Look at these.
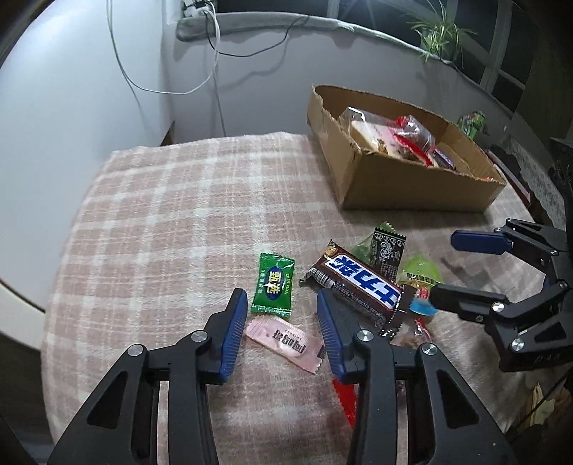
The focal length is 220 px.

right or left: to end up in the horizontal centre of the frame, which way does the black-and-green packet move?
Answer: Left
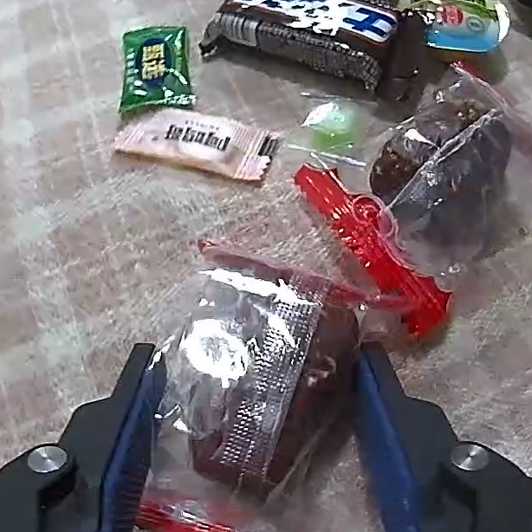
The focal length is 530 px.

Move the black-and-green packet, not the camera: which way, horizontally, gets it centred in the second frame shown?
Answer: Right
